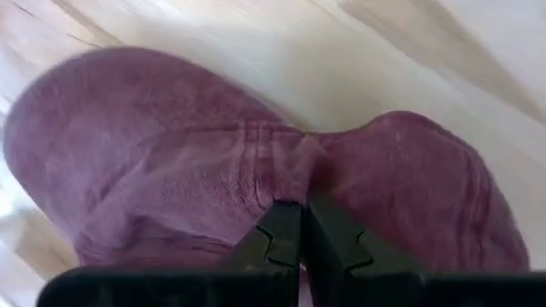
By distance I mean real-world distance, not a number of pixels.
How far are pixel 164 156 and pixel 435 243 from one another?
0.412ft

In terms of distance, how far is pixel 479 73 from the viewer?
6.60 inches

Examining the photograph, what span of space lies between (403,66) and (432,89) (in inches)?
0.78

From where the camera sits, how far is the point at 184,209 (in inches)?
5.31

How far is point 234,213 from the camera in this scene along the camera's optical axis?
12.7 centimetres

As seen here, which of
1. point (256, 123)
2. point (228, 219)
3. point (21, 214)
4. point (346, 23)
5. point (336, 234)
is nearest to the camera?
point (336, 234)

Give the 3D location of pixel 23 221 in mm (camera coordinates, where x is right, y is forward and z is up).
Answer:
(-192, 242, -52)

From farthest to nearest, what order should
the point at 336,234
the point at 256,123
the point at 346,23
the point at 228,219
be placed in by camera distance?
the point at 346,23, the point at 256,123, the point at 228,219, the point at 336,234

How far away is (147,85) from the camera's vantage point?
161 millimetres

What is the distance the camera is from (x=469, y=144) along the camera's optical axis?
6.82 inches

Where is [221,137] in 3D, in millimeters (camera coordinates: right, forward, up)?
(-23, 144, 7)

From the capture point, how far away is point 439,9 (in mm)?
167

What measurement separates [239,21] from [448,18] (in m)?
0.12

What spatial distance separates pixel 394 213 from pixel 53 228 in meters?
0.24

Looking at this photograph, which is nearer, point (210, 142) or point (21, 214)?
point (210, 142)

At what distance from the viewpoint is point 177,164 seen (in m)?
0.14

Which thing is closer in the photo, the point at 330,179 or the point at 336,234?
the point at 336,234

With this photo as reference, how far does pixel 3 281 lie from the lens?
254mm

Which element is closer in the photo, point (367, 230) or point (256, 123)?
point (367, 230)

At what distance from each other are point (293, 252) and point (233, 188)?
6.5 cm

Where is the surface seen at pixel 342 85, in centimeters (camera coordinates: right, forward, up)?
(4.0, 18.4, 3.9)

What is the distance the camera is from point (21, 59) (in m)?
0.22

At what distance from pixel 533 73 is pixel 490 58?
2.2 centimetres
